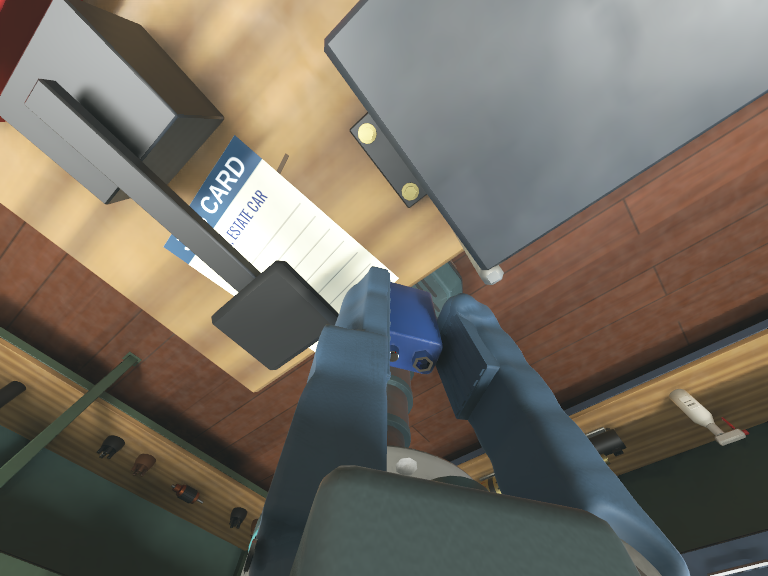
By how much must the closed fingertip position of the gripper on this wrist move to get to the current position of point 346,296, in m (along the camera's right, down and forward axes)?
(-0.015, -0.002, -0.017)

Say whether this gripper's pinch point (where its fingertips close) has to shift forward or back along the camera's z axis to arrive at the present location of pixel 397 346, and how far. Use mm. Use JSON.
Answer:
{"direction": "back", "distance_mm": 25}

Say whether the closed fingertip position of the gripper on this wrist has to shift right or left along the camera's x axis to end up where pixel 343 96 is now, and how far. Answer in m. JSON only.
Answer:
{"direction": "left", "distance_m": 0.024}

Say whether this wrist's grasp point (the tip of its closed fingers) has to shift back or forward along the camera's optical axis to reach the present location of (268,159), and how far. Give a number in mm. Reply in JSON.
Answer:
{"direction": "forward", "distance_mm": 56}

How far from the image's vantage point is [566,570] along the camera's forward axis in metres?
0.027

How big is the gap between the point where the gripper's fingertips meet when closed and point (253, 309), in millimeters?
74

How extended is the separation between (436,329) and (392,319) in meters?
0.020

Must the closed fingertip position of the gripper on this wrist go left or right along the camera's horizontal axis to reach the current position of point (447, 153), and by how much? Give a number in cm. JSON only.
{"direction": "right", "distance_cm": 2.1}

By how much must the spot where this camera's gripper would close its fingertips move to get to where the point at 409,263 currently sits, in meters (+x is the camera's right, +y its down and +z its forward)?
(0.020, -0.024, 0.088)

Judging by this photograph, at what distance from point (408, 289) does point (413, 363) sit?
0.045m

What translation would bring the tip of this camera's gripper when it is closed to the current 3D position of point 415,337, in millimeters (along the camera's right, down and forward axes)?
(13, 14, -27)

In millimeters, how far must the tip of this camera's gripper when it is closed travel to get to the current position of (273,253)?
125

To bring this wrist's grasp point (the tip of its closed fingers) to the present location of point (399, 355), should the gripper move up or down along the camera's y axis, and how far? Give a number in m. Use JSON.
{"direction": "down", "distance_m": 0.022}

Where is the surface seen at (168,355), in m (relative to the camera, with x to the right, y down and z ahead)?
(-0.933, 0.292, 1.347)

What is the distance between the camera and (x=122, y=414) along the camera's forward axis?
1261mm

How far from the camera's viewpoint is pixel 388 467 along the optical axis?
1.250 ft

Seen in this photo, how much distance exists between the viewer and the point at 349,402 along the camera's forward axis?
0.229ft

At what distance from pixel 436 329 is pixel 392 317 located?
0.020 metres

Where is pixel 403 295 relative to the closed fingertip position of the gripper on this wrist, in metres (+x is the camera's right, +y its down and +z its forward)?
(0.010, -0.002, 0.001)

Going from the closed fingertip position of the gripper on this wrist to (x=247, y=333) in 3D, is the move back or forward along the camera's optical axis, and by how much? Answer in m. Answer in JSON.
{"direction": "forward", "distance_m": 0.027}
